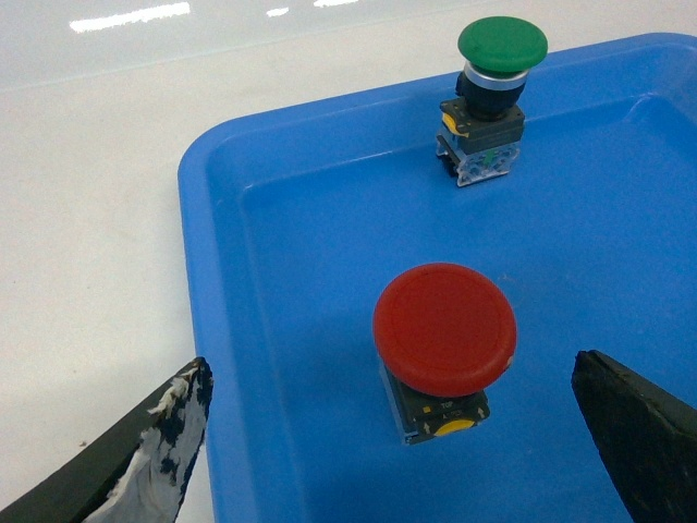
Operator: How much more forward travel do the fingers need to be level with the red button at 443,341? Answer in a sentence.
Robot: Projected onto the approach axis, the distance from the fingertips to the red button at 443,341 comes to 0.015 m.
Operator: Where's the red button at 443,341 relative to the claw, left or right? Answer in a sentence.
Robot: Relative to the gripper, the red button at 443,341 is on the right.
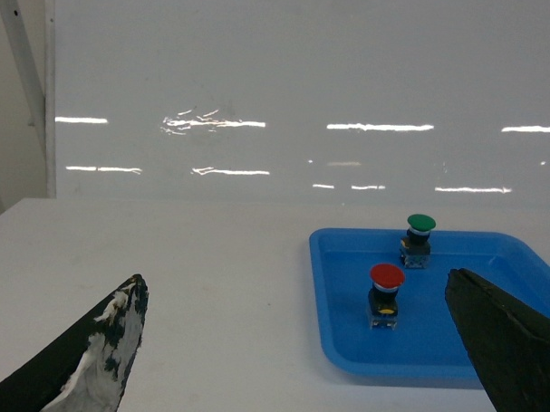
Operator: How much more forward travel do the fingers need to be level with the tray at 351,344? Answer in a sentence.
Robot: Projected onto the approach axis, the distance from the fingertips to the tray at 351,344 comes to 0.198 m.
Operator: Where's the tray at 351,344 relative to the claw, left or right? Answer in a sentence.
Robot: Relative to the gripper, the tray at 351,344 is on the right.
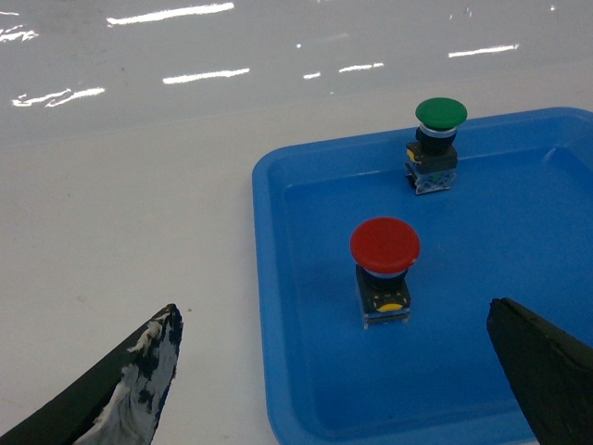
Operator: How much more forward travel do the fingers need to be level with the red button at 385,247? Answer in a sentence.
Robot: Projected onto the approach axis, the distance from the fingertips to the red button at 385,247 comes to 0.096 m.
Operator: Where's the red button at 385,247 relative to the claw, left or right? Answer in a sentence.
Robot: Relative to the gripper, the red button at 385,247 is on the right.
